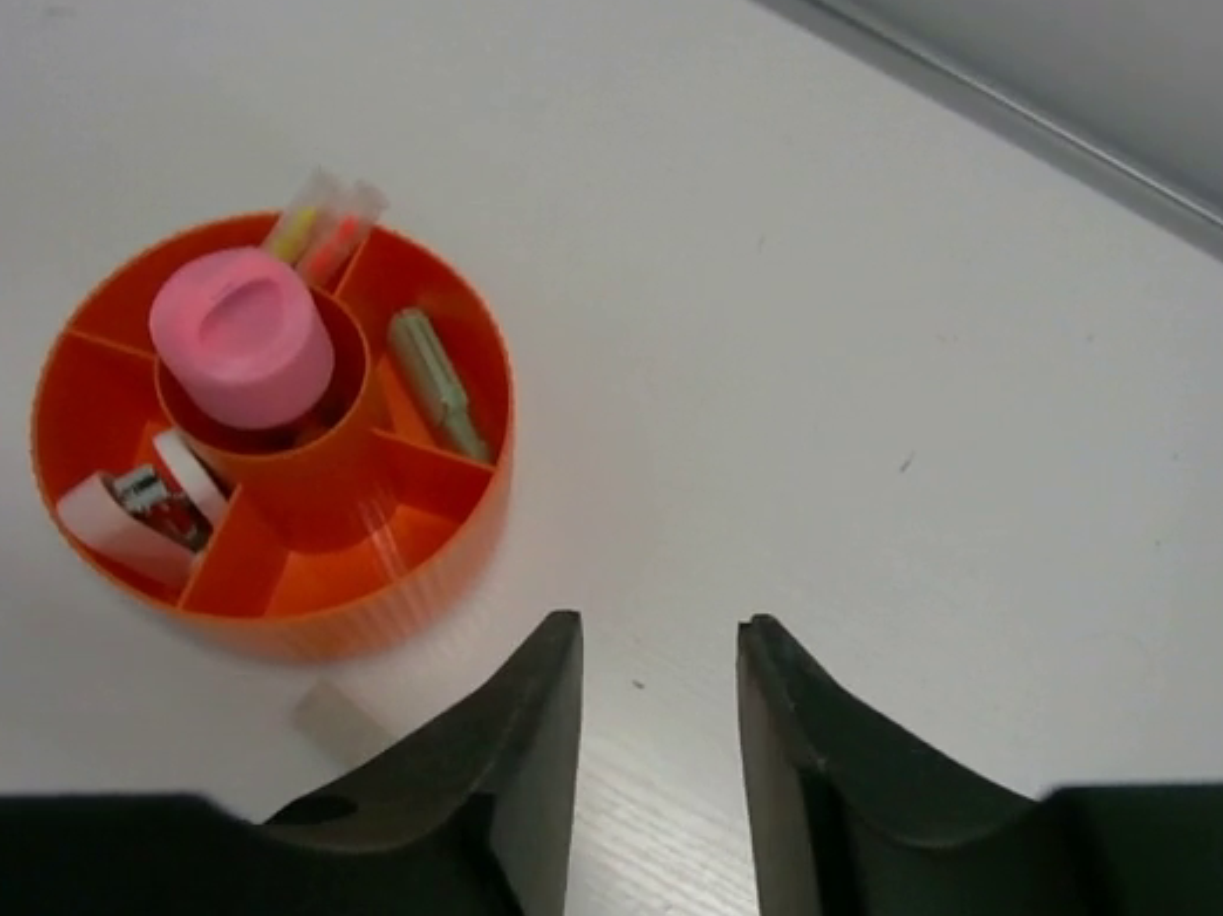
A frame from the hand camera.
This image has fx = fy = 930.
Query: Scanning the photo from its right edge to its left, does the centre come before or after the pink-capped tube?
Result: before
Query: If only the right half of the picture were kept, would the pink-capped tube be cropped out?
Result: yes
